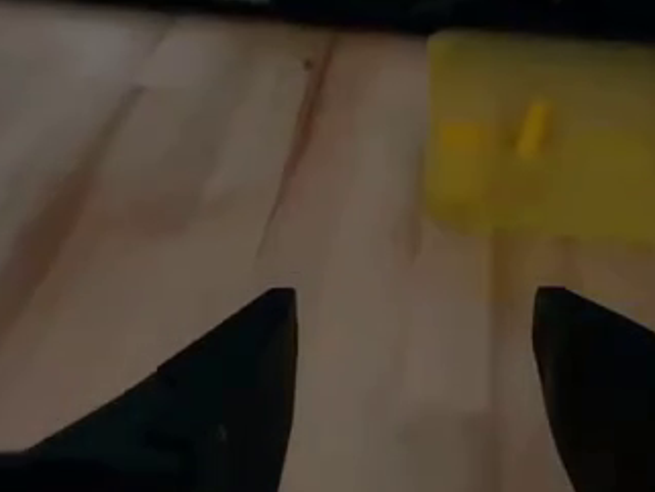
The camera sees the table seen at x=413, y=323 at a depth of 14 inches.
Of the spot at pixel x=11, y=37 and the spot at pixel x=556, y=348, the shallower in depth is the spot at pixel x=556, y=348.
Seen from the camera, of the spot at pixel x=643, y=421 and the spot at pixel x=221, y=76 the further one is the spot at pixel x=221, y=76.
